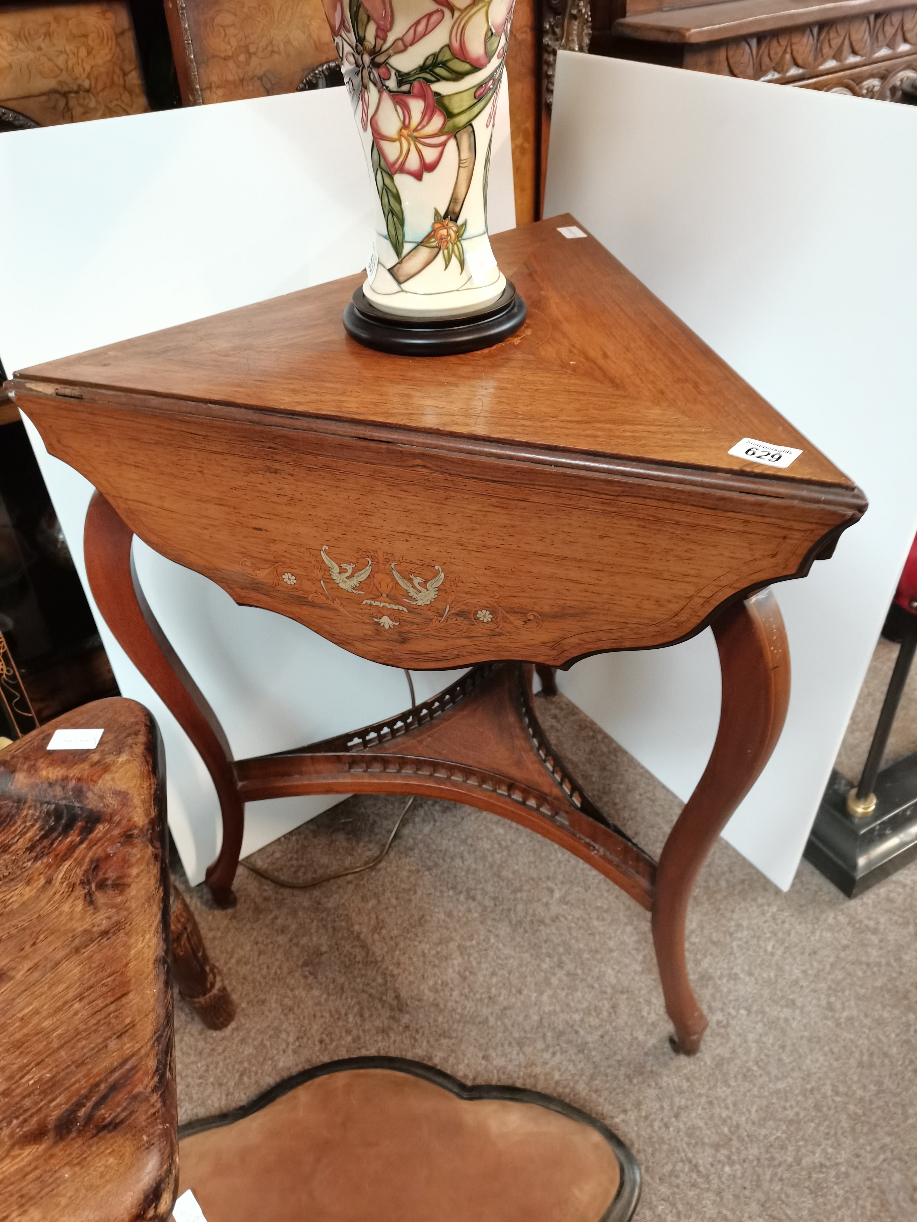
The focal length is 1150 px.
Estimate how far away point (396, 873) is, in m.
1.690
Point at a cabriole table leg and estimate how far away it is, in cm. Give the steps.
Pixel: (719, 785)
Endpoints: (671, 1041), (767, 590)
Size in pixels = sqrt((767 - 671)^2 + (1041 - 590)^2) = 461 px
True size: about 45.0 cm
Depth = focal length * true size / size in pixels = 1150 * 45.0 / 461 = 112.3 cm
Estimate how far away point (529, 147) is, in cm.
168.9
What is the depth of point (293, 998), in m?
1.527
